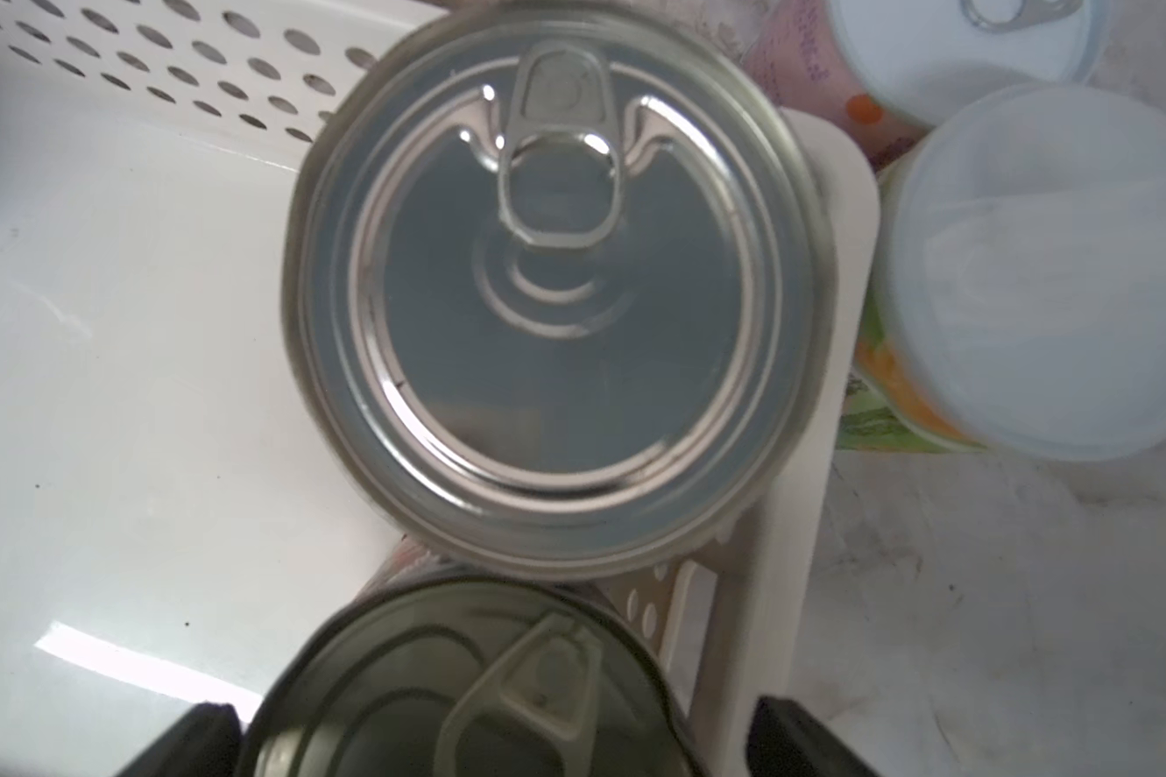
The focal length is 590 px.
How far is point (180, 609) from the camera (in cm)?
19.1
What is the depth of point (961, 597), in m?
0.20
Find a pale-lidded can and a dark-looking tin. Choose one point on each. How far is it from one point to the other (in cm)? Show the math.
Pale-lidded can: at (1053, 264), depth ≈ 12.2 cm
Dark-looking tin: at (470, 765), depth ≈ 8.8 cm
Difference in the image plane ≈ 14.1 cm
Depth difference = 12.2 − 8.8 = 3.4 cm
Total distance = √(difference in the image plane² + depth difference²) = √(14.1² + 3.4²) = 14.5 cm
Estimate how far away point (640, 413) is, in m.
0.09
